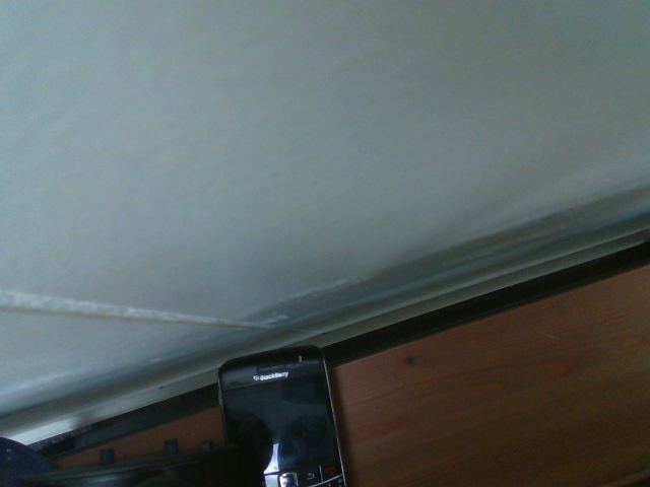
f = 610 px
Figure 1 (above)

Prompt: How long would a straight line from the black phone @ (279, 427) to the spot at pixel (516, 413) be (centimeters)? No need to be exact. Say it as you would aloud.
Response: Thirteen centimetres.

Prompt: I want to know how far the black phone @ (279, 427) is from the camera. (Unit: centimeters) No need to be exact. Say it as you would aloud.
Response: Thirty-four centimetres.

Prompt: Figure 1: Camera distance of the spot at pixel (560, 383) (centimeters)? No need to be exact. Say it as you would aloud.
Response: Thirty-five centimetres.

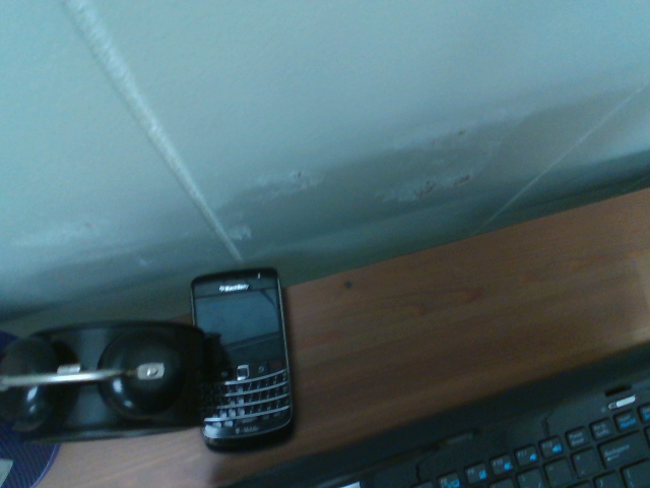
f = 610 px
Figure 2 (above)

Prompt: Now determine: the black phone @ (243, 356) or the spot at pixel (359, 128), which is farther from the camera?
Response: The black phone @ (243, 356).

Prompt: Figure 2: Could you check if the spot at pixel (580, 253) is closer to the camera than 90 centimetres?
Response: Yes.

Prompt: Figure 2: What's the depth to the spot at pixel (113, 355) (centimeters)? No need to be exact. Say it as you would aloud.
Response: Thirty-one centimetres.

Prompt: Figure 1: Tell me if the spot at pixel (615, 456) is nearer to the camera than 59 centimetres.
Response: Yes.

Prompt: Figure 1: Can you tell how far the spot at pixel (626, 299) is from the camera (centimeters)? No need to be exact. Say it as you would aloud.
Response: Thirty-five centimetres.

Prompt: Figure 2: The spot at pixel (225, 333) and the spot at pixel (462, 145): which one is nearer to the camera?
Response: The spot at pixel (462, 145).

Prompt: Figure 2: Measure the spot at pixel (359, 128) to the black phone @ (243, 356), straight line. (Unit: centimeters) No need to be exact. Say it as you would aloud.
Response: Nineteen centimetres.

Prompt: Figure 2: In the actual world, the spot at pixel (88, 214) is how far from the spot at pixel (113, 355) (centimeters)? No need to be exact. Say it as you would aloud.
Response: Seven centimetres.

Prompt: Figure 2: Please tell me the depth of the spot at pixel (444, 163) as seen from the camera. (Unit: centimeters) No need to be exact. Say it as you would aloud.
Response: Thirty-seven centimetres.

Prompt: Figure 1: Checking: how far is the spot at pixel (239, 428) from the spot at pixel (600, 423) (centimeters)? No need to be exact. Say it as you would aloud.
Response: Twenty centimetres.

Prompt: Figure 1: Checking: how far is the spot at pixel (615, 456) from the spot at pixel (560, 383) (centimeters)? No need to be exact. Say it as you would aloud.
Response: Five centimetres.

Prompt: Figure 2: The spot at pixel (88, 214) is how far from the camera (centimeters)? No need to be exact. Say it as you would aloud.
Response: Thirty centimetres.

